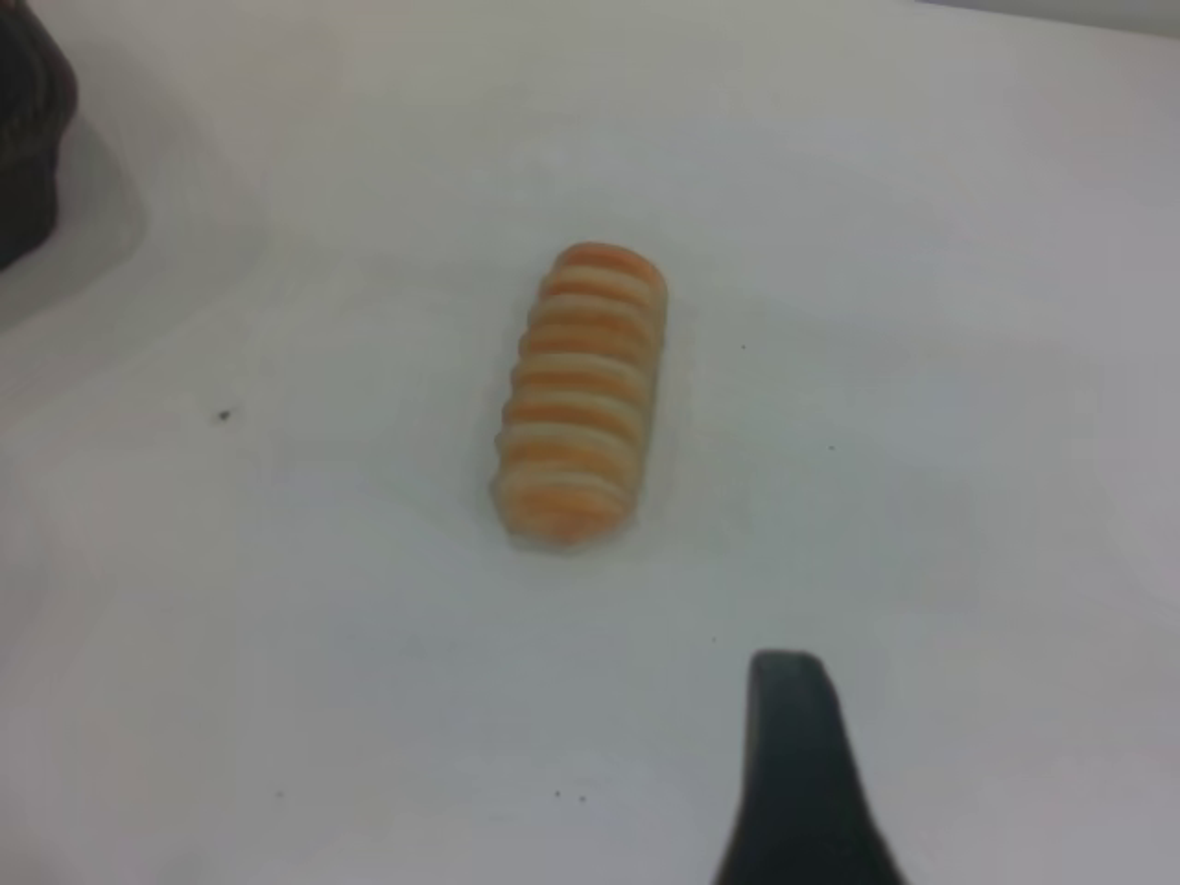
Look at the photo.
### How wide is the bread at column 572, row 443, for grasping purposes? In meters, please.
roughly 0.061 m

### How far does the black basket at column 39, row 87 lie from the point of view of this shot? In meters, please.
roughly 0.485 m

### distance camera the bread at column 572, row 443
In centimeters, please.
roughly 46.6 cm

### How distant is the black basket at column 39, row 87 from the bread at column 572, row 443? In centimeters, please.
roughly 27.6 cm

